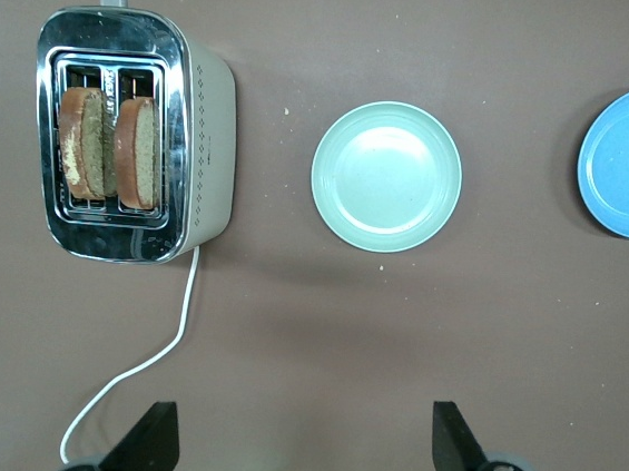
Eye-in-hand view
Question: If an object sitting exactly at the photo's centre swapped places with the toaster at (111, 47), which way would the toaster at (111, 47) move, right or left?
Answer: right

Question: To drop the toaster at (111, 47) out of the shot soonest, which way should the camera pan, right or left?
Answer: right

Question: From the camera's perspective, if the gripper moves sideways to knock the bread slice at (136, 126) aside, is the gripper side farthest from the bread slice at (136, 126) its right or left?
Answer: right

